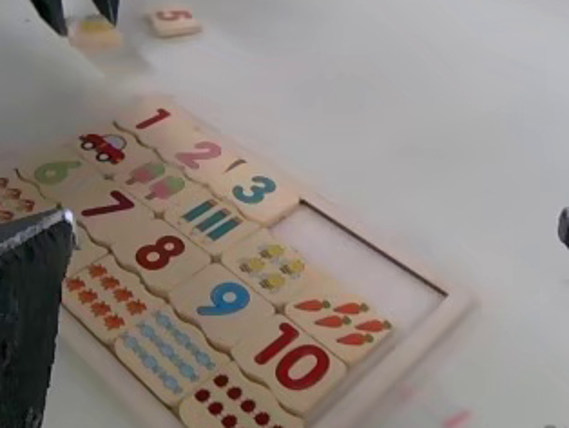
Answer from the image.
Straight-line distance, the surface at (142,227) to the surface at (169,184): 0.031 m.
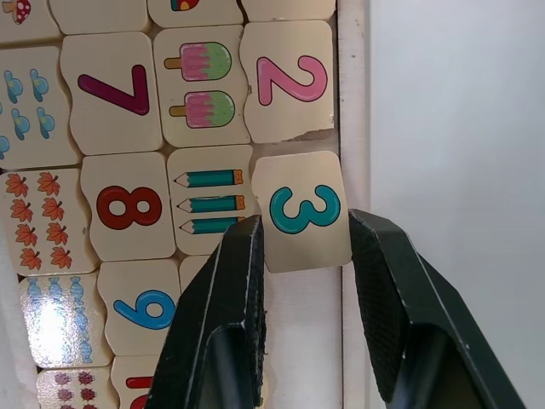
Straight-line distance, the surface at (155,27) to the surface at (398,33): 0.074 m.
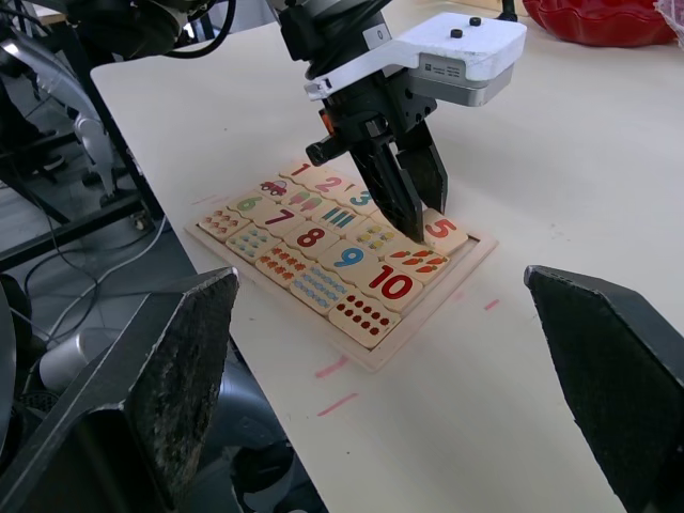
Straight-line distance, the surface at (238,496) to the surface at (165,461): 0.633 m.
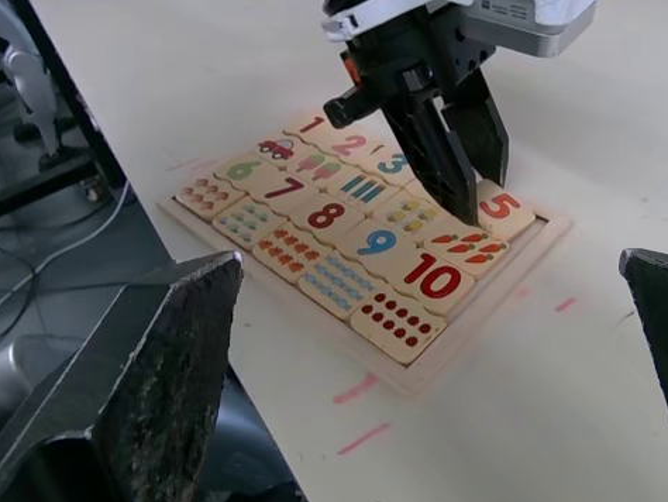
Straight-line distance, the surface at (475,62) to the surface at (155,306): 0.201 m.
